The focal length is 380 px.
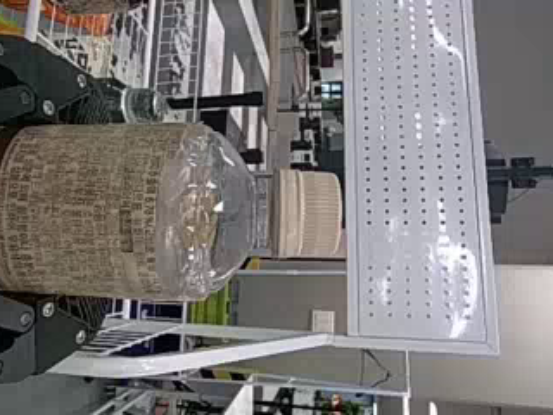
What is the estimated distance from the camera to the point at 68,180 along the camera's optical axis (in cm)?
9.7

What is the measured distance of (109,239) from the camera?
0.320 feet

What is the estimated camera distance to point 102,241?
0.320 feet

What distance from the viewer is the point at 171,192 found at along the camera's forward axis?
10.0 cm

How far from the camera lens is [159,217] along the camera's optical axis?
98 millimetres

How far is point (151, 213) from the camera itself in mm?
97

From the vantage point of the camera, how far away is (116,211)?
97 mm

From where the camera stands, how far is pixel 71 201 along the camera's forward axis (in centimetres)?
9.6

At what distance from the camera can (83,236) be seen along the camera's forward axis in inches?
3.84

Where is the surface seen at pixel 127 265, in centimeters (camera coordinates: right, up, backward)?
(-4.1, -1.6, -10.0)

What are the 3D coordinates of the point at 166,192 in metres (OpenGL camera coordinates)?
(-0.029, 0.004, -0.098)

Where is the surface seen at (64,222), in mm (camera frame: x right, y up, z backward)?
(-57, -4, -97)
